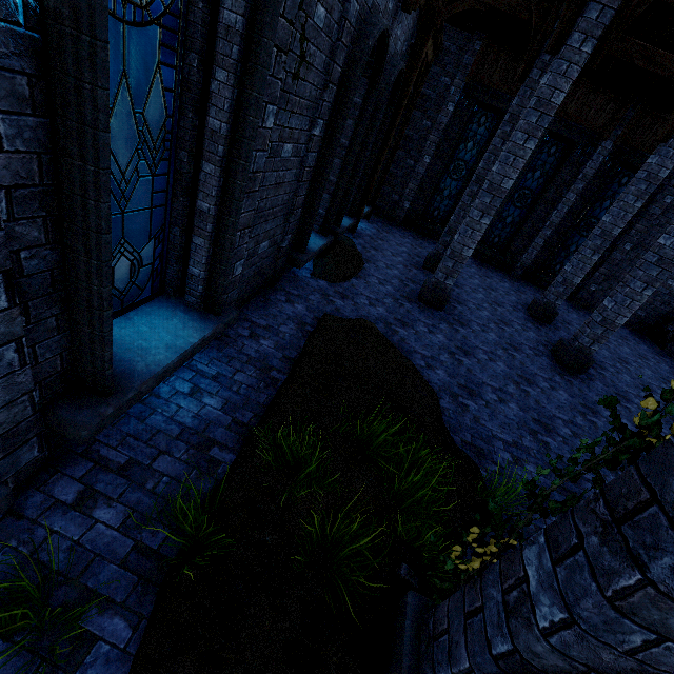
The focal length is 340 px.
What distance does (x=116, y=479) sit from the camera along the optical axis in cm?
302

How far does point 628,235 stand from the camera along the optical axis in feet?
44.9

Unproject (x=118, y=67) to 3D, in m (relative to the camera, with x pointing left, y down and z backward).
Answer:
(1.60, -1.97, -2.47)

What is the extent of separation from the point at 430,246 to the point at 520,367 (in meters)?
8.13

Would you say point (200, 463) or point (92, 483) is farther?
point (200, 463)

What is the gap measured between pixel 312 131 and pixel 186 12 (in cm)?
273

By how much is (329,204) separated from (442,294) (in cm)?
366

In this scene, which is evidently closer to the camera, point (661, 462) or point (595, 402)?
point (661, 462)

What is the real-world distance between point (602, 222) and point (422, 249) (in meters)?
5.83

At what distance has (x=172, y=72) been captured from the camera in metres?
2.92

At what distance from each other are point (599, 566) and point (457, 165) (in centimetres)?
1608

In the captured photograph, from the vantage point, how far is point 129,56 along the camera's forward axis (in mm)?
2506

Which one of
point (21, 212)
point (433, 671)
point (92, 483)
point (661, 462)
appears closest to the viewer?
point (661, 462)

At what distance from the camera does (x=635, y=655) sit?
139 cm

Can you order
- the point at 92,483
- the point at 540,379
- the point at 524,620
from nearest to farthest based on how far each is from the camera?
1. the point at 524,620
2. the point at 92,483
3. the point at 540,379

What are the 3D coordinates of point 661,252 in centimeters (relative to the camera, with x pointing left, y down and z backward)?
(-703, -183, -729)

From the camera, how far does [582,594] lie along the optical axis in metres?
1.43

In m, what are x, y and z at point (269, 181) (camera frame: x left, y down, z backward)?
(0.95, -2.17, -4.71)

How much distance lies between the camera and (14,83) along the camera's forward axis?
1.62 meters

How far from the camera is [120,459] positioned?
3168 millimetres

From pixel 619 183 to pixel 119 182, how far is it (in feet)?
57.3

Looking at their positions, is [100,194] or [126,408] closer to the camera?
[100,194]

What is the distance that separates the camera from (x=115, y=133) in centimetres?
267
